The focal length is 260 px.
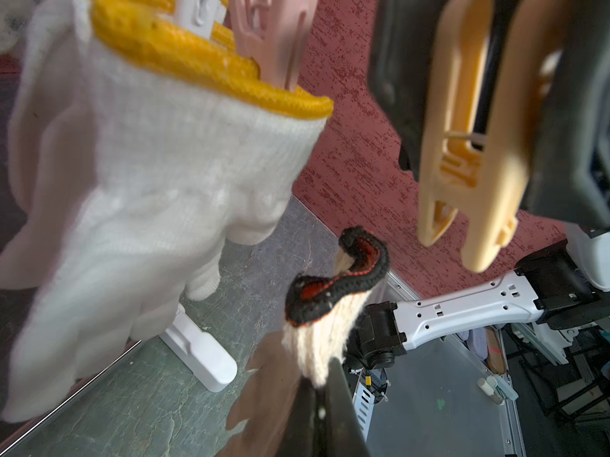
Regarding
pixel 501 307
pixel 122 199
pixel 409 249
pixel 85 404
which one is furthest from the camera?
pixel 409 249

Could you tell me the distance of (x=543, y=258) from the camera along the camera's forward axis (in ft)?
1.117

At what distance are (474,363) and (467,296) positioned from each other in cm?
49.4

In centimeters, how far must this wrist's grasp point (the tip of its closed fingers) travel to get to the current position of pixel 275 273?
44.3

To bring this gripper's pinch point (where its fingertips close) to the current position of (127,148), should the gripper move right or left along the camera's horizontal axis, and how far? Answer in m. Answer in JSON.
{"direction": "left", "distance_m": 0.060}

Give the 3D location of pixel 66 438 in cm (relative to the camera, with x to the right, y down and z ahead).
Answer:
(-24.6, 20.4, 28.4)

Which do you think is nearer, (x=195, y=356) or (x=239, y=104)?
(x=239, y=104)

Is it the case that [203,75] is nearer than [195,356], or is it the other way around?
[203,75]

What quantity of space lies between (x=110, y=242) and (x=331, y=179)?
0.635 m

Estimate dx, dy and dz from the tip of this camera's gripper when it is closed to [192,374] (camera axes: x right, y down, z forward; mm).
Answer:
(-161, 140, 273)

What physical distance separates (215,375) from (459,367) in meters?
0.642

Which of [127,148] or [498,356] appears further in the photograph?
[498,356]

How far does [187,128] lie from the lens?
8.2cm

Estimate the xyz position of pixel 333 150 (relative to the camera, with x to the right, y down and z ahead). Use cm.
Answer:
(7.6, -19.0, 66.3)

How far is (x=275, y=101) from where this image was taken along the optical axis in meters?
0.084

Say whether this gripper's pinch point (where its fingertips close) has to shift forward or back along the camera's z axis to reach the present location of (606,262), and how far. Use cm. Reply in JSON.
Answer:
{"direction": "forward", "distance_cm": 14.8}

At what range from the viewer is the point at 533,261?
0.349 metres

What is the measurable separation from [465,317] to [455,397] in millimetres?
376

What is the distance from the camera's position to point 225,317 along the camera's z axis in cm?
43.2

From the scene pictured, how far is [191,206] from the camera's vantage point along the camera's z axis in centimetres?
10.6

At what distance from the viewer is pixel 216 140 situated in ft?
0.288

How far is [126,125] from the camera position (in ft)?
0.249

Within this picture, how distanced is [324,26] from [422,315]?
56.7 cm

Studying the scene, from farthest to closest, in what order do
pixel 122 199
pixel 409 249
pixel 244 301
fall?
pixel 409 249, pixel 244 301, pixel 122 199

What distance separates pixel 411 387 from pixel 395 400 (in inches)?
2.38

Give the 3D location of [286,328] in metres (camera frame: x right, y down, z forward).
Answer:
(-0.005, 0.027, 0.074)

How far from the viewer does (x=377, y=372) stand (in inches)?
20.31
